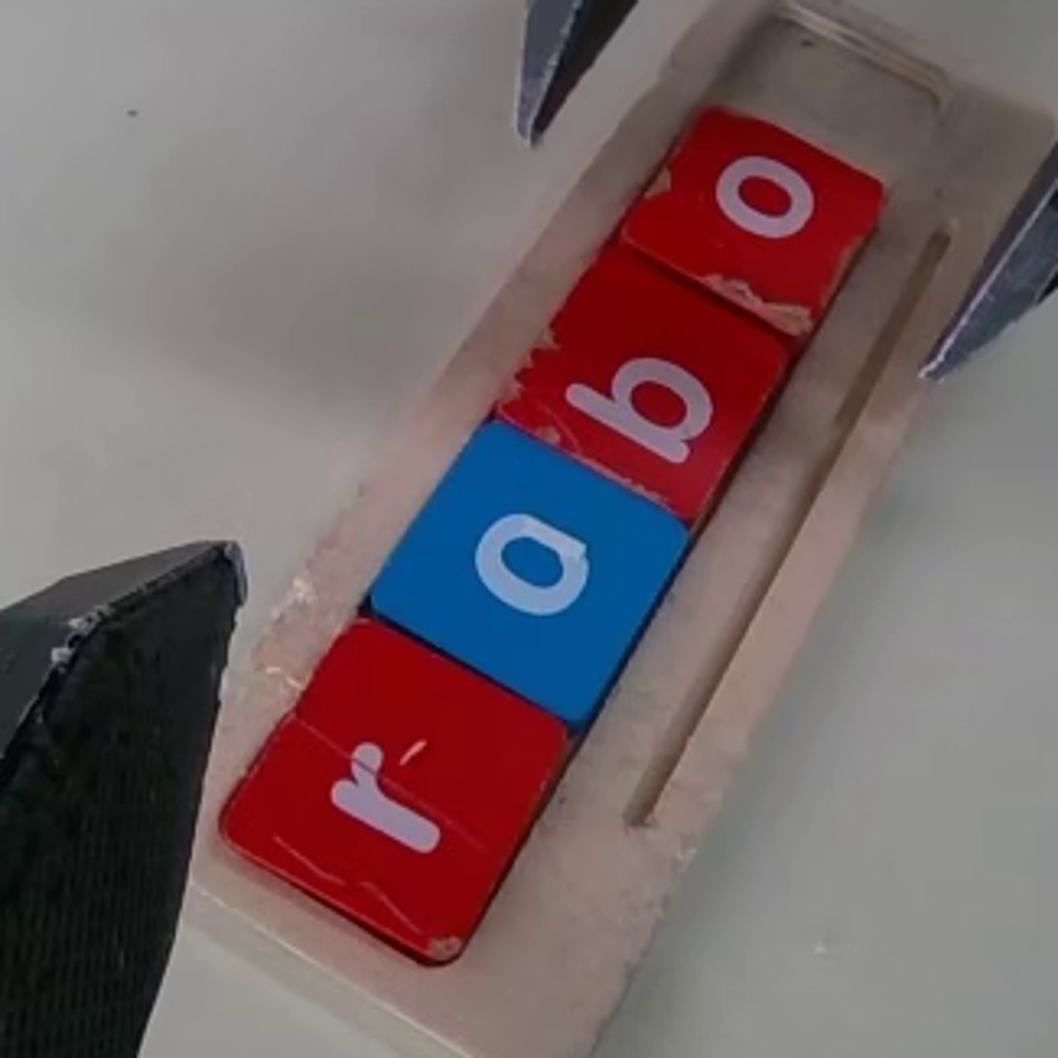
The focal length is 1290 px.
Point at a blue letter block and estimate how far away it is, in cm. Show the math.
Position in the image: (535, 571)
Endpoints: (425, 508), (641, 630)
Size in the image = √((641 − 425)² + (630 − 508)²) = 248 px
Real size ≈ 3.2 cm
Distance = focal length × real size ÷ size in the image = 1290 × 3.2 ÷ 248 = 16.6 cm
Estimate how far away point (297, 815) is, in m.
0.150
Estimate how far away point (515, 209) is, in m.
0.197
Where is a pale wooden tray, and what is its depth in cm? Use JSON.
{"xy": [779, 53], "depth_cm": 21.2}
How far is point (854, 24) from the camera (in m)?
0.215
